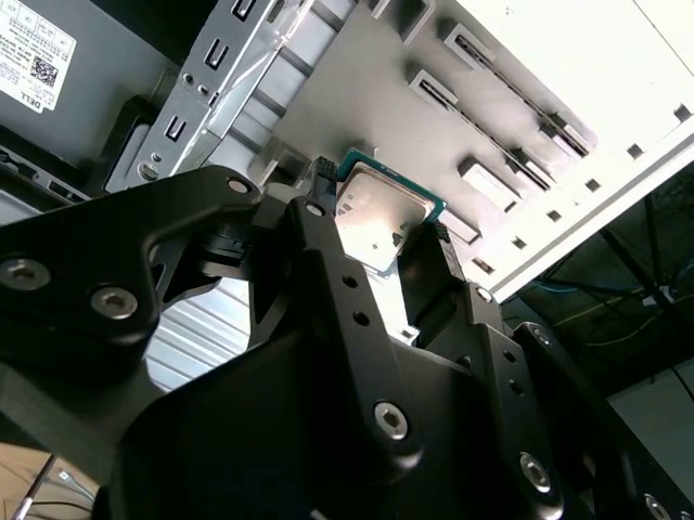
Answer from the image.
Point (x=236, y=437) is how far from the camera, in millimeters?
61
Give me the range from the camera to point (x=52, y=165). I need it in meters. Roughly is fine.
0.21
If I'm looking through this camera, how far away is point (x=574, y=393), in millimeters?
103
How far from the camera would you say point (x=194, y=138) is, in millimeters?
191
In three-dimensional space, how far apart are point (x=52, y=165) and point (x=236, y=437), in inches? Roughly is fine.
8
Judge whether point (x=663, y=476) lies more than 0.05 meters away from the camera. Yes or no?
Yes.
